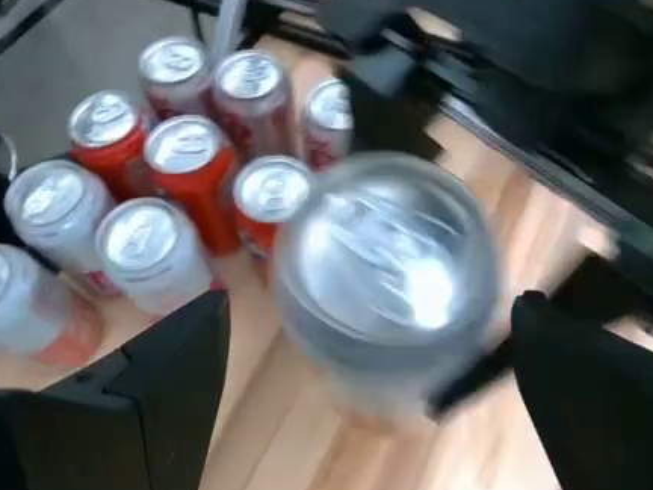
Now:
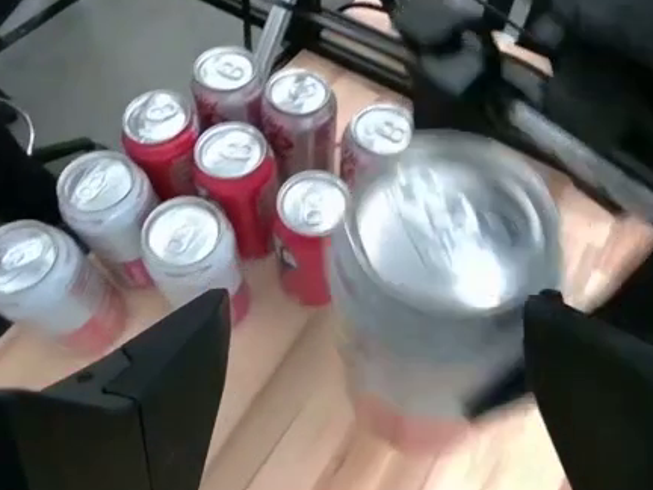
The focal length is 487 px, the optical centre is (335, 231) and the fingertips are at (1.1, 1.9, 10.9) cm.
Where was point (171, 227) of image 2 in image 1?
[127, 231]
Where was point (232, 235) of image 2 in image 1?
[192, 231]
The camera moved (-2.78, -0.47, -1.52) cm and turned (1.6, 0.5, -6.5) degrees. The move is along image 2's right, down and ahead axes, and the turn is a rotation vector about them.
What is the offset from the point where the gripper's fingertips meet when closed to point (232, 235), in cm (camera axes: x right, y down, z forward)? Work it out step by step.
In image 1: (192, 231)
Lens distortion: small
Corrected for the turn = (192, 231) rotated by (-1.6, -0.5, 6.5) degrees = (188, 228)
Parallax in x = 188 - 232 = -44 px
Pixels from centre = 188 - 335 = -147 px
Depth = (focal length × move right - pixels from centre × move ahead) / parallax = (487 × (-2.78) - (-147) × (-1.52)) / (-44) = (-1353.86 - 223.44) / (-44) = -1577.3 / (-44) = 35.8 cm
Right of the camera = (x - centre x) × depth / focal length = (232 - 335) × 35.8 / 487 = -7.6 cm
Down from the camera = (y - centre y) × depth / focal length = (235 - 231) × 35.8 / 487 = 0.3 cm
From the fingertips = (right, down, depth) - fingertips = (-7.6, 0.3, 35.8) - (1.1, 1.9, 10.9) = (-8.7, -1.6, 24.9) cm
If I closed now, would that point be between the fingertips? no
